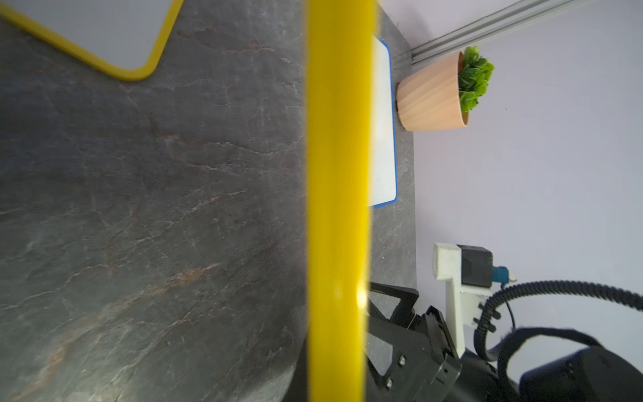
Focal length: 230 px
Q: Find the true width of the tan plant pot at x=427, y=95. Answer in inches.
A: 4.8 in or so.
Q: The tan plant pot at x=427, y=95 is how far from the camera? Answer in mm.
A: The depth is 439 mm.
